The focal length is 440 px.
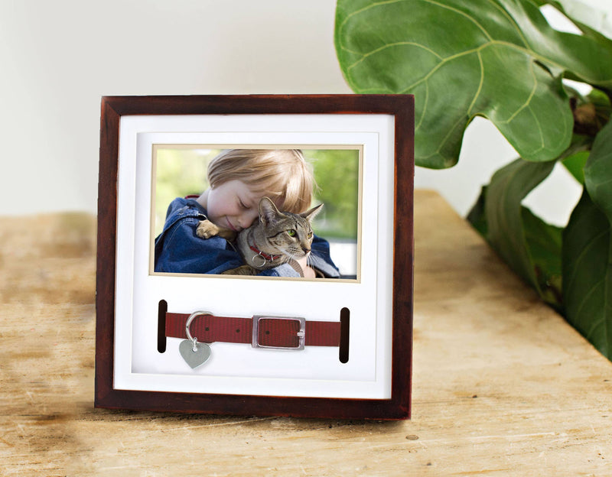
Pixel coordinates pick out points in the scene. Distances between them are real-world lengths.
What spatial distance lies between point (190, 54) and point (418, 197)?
1.94 feet

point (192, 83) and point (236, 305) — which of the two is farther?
point (192, 83)

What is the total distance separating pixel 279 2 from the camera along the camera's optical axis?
880mm

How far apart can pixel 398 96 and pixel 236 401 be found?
334 mm

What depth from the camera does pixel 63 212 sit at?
37.2 inches

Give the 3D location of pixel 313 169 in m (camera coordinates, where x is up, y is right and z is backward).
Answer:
(0.07, 0.01, -0.43)

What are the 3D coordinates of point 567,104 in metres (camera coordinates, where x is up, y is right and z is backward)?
(0.17, 0.33, -0.55)

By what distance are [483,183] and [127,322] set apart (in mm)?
905

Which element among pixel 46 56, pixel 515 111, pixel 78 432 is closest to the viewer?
pixel 78 432

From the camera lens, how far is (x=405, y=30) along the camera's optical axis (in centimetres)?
52

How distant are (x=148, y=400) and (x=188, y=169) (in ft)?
0.76

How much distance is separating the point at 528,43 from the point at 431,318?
1.28ft

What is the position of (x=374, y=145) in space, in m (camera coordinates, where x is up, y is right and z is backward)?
(0.09, 0.07, -0.42)

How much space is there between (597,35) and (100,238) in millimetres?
690

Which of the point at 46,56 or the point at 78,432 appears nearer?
the point at 78,432

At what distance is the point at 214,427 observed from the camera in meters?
0.41

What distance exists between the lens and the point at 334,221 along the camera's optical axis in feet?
1.41

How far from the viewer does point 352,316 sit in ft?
1.40

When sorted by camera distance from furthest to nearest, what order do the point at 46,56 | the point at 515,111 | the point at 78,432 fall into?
the point at 46,56 > the point at 515,111 > the point at 78,432

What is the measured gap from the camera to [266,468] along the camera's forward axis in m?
0.37

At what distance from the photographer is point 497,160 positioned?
1.05 meters

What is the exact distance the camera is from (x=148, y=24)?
86 centimetres

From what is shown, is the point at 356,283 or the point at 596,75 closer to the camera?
the point at 356,283
